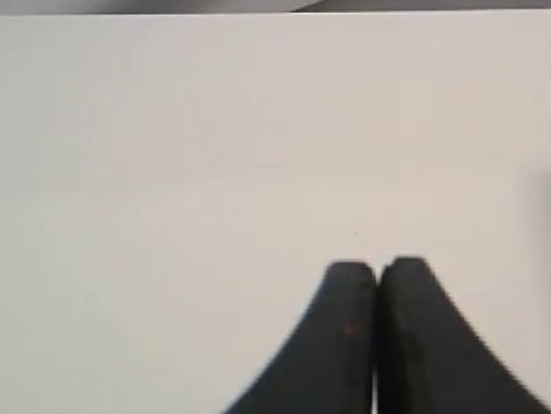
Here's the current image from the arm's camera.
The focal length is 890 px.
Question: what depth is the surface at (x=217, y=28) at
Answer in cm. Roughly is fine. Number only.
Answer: 67

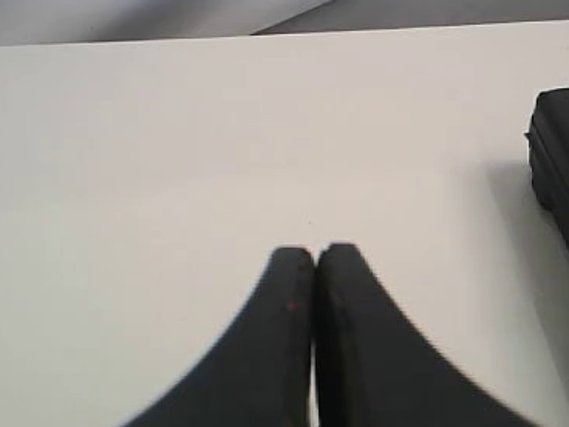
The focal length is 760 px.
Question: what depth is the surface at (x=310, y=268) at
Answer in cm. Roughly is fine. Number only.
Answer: 11

